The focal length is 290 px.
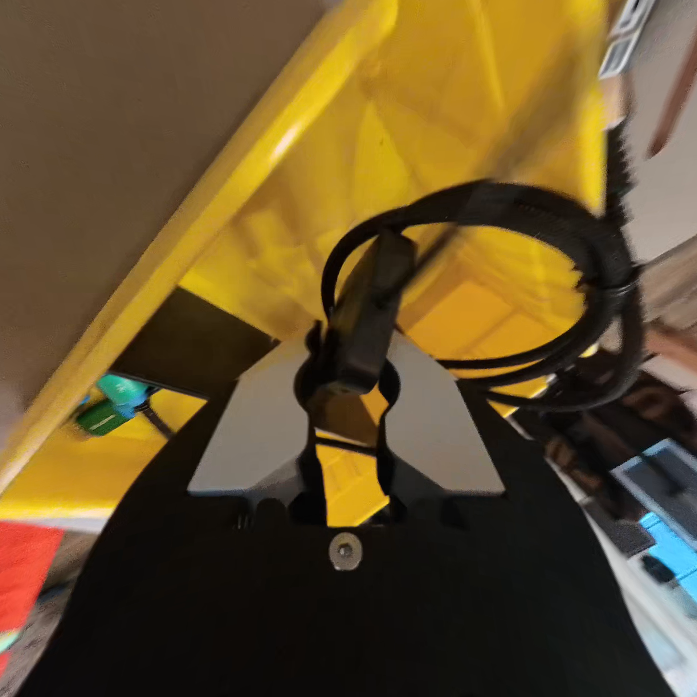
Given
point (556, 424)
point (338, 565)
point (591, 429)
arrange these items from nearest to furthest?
point (338, 565) < point (591, 429) < point (556, 424)

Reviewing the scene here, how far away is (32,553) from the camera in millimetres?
1062

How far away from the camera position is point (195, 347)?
0.14 metres

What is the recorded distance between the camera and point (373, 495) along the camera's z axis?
22.9cm

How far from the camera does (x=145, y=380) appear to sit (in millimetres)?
104

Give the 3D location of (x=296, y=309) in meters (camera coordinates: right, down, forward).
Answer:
(-0.035, -0.026, 0.197)

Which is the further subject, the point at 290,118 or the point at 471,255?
the point at 471,255

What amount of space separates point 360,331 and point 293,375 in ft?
0.09

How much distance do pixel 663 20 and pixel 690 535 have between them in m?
1.57

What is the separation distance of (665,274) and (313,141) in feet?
10.04

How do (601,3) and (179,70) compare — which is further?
(179,70)

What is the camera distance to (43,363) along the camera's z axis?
0.16 metres

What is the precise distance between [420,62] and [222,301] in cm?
14.1

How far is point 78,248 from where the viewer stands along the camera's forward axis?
0.439 ft

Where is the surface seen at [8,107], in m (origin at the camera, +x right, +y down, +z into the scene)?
(-0.118, -0.083, 0.101)

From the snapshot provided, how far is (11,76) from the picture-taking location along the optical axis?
97mm

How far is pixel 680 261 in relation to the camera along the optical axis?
6.781ft

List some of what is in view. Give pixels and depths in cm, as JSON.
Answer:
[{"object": "black HDMI switch", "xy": [364, 320], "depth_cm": 9.4}, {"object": "looped black lead", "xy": [528, 233], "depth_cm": 8.4}]
